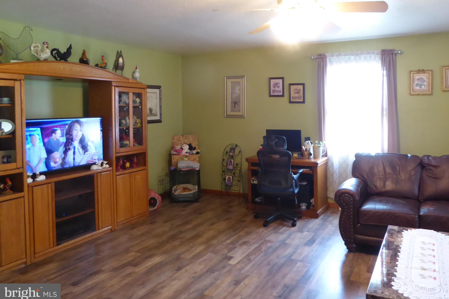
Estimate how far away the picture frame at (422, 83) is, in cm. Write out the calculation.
Endpoints: (421, 69), (421, 95)
True size ≈ 33.1 cm
Size in the image = 95 - 69 = 26 px
Focal length ≈ 350 px
Depth = focal length · true size / size in the image = 350 · 33.1 / 26 = 445.6 cm
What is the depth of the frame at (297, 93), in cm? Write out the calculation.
Endpoints: (296, 83), (296, 103)
True size ≈ 30.8 cm
Size in the image = 103 - 83 = 20 px
Depth = focal length · true size / size in the image = 350 · 30.8 / 20 = 539.0 cm
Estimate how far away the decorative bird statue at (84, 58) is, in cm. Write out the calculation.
Endpoints: (84, 49), (84, 64)
True size ≈ 16.9 cm
Size in the image = 64 - 49 = 15 px
Depth = focal length · true size / size in the image = 350 · 16.9 / 15 = 394.3 cm
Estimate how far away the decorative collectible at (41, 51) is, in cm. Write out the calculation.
Endpoints: (30, 50), (50, 50)
True size ≈ 20.2 cm
Size in the image = 50 - 30 = 20 px
Depth = focal length · true size / size in the image = 350 · 20.2 / 20 = 353.5 cm
